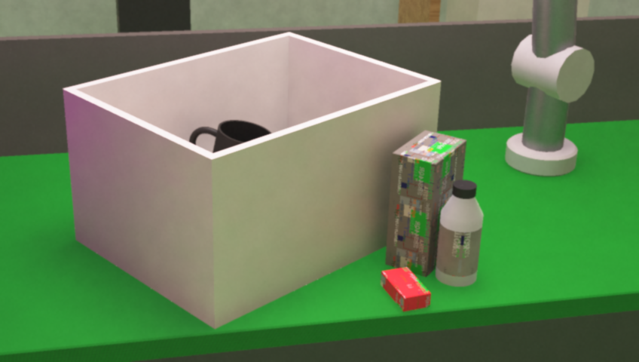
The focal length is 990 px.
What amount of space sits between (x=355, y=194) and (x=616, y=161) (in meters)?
0.59

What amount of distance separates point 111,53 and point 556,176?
0.78 m

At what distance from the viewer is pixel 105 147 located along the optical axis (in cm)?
124.3

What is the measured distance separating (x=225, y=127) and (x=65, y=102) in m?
0.23

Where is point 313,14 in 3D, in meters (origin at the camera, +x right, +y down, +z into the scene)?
(-0.031, -0.800, 4.780)

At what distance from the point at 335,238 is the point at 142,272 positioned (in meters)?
0.25

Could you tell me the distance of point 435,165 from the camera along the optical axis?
123.6 cm

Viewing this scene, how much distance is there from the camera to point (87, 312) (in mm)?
1204

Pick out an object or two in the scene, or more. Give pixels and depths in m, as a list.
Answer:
- box (420, 198): 1.265 m

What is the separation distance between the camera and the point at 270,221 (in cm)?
118.9

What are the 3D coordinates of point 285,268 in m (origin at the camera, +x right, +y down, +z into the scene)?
(-0.043, 0.108, 1.237)

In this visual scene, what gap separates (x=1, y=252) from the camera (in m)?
1.33

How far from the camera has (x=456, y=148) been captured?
1283 millimetres

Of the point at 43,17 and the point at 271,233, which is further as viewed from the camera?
the point at 43,17

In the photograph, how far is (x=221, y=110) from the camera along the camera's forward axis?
147.3 cm

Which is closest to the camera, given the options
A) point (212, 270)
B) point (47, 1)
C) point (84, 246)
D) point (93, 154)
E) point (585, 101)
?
point (212, 270)

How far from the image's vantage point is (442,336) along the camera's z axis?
2143mm

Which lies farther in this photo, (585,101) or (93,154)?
(585,101)
